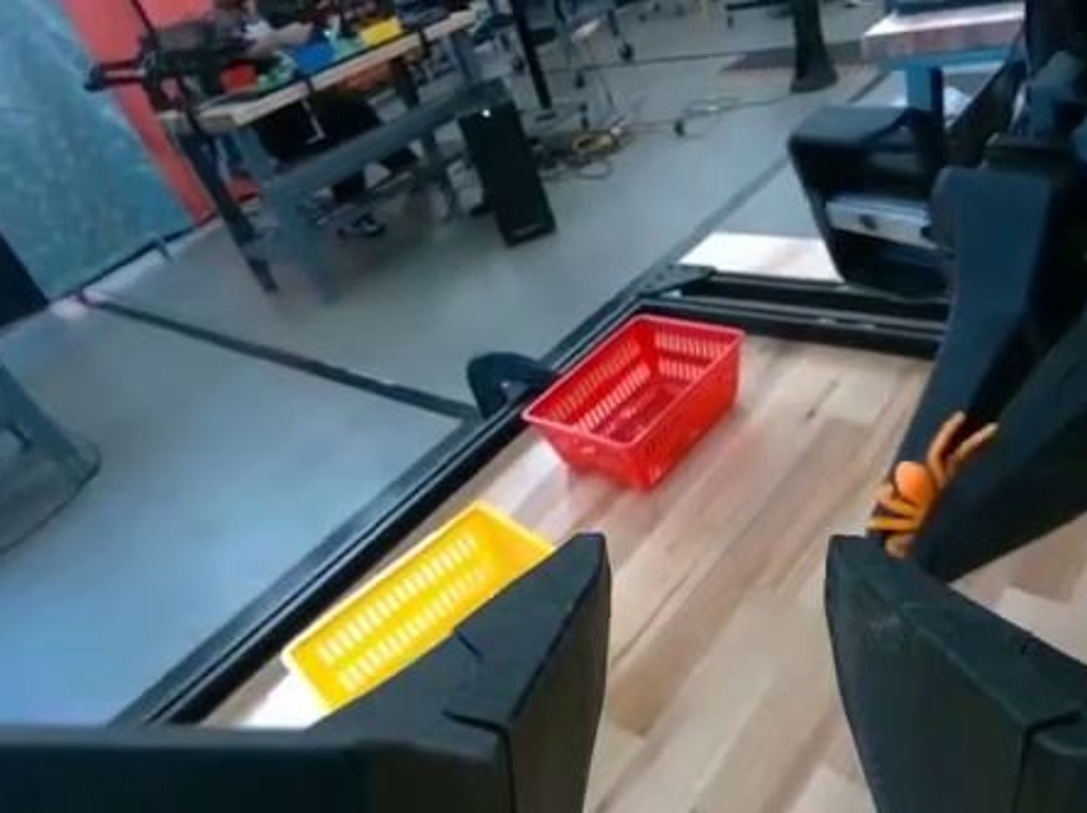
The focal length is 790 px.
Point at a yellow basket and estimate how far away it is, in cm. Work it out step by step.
Location: (409, 606)
Edges: (309, 683), (518, 526)
Size in the image = sqrt((518 - 309)^2 + (683 - 526)^2) = 261 px
Actual size: about 15.1 cm
Distance from the camera = focal length * actual size / size in the image = 790 * 15.1 / 261 = 45.7 cm
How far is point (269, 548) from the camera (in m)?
2.126
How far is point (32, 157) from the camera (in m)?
3.952
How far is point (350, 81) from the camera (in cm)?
330.6
